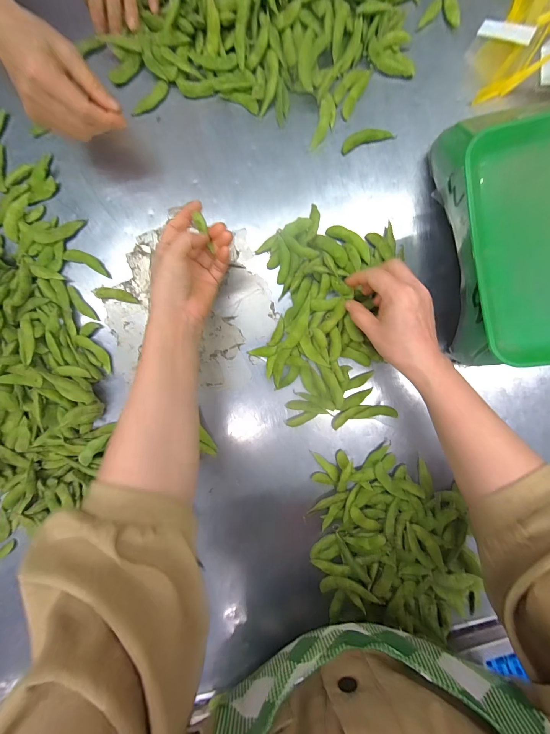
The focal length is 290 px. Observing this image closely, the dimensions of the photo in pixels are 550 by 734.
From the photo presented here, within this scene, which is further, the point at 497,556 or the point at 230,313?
the point at 230,313

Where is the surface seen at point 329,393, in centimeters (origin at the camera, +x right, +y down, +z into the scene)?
(7.0, 3.4, 37.2)

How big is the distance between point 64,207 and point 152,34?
0.24m

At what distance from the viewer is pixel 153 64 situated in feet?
1.17

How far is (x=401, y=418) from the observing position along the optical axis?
15.37 inches

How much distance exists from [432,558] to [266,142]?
0.56m

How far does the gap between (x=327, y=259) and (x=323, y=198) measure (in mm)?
91

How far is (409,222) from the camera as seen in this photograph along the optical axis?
14.65 inches

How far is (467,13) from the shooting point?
14.05 inches

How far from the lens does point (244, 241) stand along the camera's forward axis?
379 mm

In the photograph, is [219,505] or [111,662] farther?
[219,505]

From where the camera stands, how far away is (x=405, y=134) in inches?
14.51

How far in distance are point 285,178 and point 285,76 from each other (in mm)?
116

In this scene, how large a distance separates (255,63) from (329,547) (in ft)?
2.05

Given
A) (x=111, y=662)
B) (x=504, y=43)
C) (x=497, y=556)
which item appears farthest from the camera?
(x=504, y=43)

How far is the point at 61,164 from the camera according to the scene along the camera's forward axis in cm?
37.5

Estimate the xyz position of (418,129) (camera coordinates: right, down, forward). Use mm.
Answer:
(183, -304, 368)

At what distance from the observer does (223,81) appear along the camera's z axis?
0.36 meters

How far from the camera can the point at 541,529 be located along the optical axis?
228 millimetres

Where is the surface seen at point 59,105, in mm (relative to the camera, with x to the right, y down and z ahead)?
(-212, -258, 284)

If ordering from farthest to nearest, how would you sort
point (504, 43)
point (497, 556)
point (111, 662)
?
point (504, 43) → point (497, 556) → point (111, 662)

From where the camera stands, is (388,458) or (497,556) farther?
(388,458)

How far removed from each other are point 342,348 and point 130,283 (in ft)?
0.95
